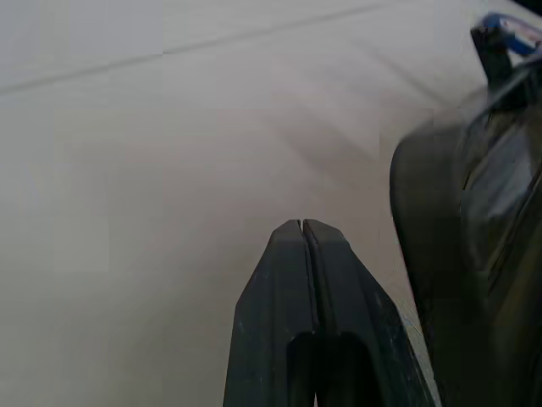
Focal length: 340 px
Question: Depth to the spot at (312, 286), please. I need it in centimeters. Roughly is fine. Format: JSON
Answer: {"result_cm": 7}

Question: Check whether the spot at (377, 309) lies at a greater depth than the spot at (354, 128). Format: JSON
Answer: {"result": false}

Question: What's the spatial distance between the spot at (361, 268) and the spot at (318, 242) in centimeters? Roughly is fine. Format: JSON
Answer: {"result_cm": 1}

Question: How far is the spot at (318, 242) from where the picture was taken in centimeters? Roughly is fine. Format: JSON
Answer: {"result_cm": 8}

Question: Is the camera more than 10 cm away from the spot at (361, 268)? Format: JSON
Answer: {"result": false}

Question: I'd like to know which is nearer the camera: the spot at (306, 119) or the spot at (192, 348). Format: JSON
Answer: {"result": "spot at (192, 348)"}

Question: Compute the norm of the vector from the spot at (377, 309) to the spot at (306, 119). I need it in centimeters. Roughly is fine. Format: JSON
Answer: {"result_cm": 13}

